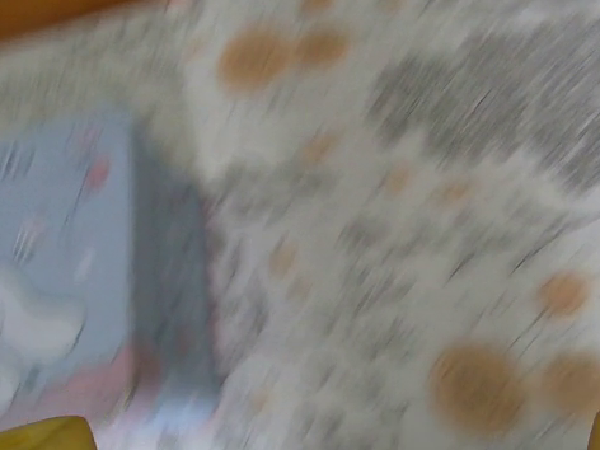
What is the distance between the camera and the surface at x=50, y=320?

roughly 18.1 centimetres

At what distance from the camera does the tin at x=28, y=276 appear?

roughly 19.2 centimetres

How far does the surface at x=262, y=437 lie from the point of view of this shot?

roughly 21.7 centimetres

